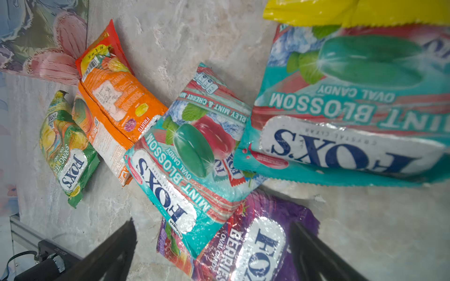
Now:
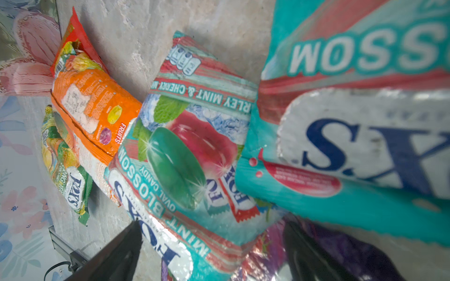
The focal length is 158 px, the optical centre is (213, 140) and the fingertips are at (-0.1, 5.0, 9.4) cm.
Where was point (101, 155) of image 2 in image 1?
[122, 140]
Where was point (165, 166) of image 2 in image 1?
[187, 149]
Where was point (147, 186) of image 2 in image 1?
[170, 162]
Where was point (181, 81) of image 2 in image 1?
[204, 96]
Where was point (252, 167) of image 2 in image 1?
[244, 153]
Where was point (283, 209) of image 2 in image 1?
[260, 176]
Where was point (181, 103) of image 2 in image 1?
[203, 110]
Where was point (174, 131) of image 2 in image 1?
[196, 127]
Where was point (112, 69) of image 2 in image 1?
[137, 74]
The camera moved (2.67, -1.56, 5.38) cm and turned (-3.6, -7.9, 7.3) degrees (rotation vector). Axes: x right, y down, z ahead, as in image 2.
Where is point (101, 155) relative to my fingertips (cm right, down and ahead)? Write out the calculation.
In image 1: (122, 140)
Lens distortion: small
Corrected for the turn = (122, 140) rotated by (3.6, 7.9, -7.3) degrees = (149, 140)
Parallax in x = 149 − 101 = 48 px
Pixels from centre = 149 − 213 = -64 px
Depth = (focal length × move right − pixels from centre × move ahead) / parallax = (158 × 2.67 − (-64) × 5.38) / 48 = (421.86 − (-344.32)) / 48 = 766.18 / 48 = 16.0 cm
Right of the camera = (x − centre x) × depth / focal length = (101 − 213) × 16.0 / 158 = -11.3 cm
Down from the camera = (y − centre y) × depth / focal length = (155 − 140) × 16.0 / 158 = 1.5 cm
From the fingertips = (right, down, depth) − fingertips = (-11.3, 1.5, 16.0) − (-0.1, 5.0, 9.4) = (-11.2, -3.5, 6.6) cm
Would closing now pinch that exact spot? no
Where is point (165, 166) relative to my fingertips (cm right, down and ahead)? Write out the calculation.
In image 1: (187, 149)
Lens distortion: small
Corrected for the turn = (187, 149) rotated by (3.6, 7.9, -7.3) degrees = (210, 141)
Parallax in x = 210 − 165 = 45 px
Pixels from centre = 210 − 213 = -3 px
Depth = (focal length × move right − pixels from centre × move ahead) / parallax = (158 × 2.67 − (-3) × 5.38) / 45 = (421.86 − (-16.14)) / 45 = 438 / 45 = 9.7 cm
Right of the camera = (x − centre x) × depth / focal length = (165 − 213) × 9.7 / 158 = -2.9 cm
Down from the camera = (y − centre y) × depth / focal length = (166 − 140) × 9.7 / 158 = 1.6 cm
From the fingertips = (right, down, depth) − fingertips = (-2.9, 1.6, 9.7) − (-0.1, 5.0, 9.4) = (-2.8, -3.4, 0.3) cm
Would closing now pinch that exact spot? no
